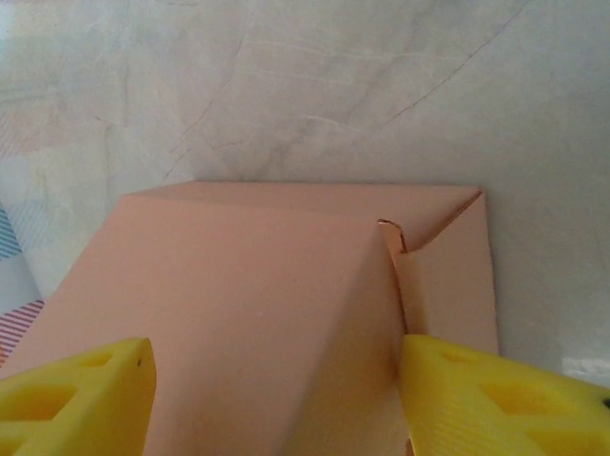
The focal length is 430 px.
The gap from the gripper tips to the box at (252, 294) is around 16 mm.
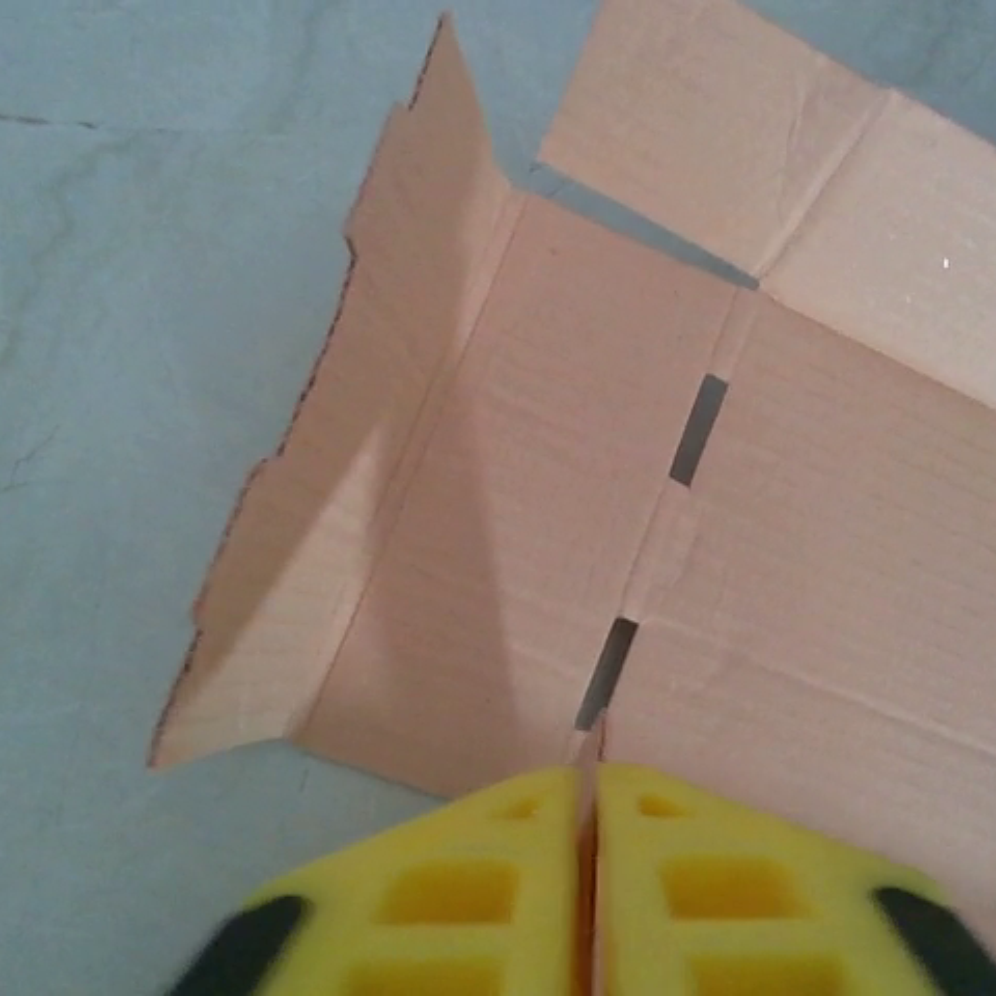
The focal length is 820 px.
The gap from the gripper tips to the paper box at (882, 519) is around 87 mm.
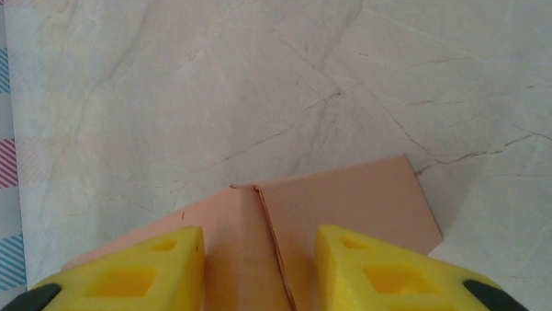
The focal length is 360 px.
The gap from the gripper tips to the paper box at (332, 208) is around 30 mm.
